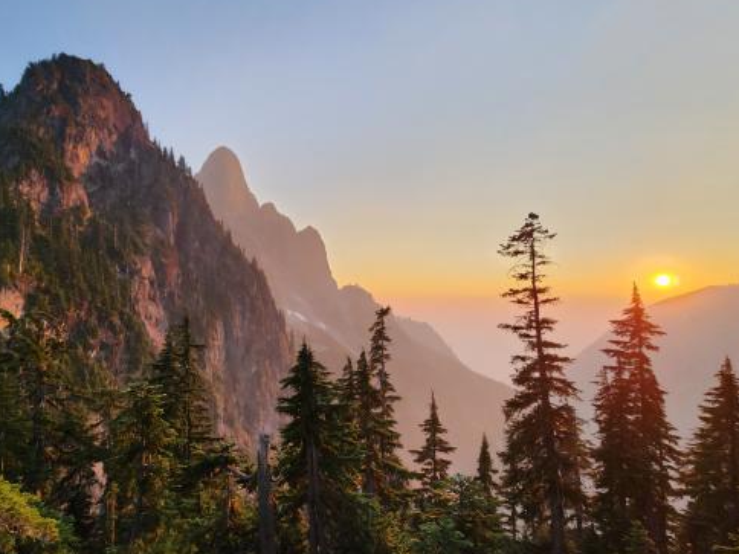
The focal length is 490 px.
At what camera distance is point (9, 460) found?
59.9 feet

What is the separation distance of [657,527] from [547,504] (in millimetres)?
5385

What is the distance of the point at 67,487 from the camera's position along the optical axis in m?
19.7

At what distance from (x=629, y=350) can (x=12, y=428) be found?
27.0m

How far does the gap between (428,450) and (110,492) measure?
737 inches

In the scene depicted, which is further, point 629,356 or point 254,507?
point 629,356

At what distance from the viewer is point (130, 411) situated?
56.9 feet

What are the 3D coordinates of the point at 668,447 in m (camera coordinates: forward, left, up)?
(22.65, -13.20, -7.63)

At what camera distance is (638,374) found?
23125 millimetres

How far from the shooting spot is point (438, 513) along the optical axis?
883 cm

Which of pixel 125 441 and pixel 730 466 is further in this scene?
pixel 730 466

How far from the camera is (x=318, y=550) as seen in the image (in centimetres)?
1446

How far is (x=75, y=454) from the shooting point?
20.1 m

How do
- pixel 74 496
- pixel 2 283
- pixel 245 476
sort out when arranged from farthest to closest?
pixel 2 283 > pixel 74 496 > pixel 245 476

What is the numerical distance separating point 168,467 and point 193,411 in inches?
227

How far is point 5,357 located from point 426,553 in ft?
62.8

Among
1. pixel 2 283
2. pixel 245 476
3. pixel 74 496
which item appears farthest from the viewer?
pixel 2 283

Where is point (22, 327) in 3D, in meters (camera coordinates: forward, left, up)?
(18.52, 13.94, -2.03)

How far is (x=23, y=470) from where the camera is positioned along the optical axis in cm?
1862

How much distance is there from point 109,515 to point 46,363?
258 inches

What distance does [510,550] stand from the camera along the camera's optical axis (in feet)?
70.7

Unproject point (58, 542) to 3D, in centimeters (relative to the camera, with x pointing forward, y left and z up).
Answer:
(1363, 911, -777)

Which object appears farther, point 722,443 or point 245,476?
point 722,443
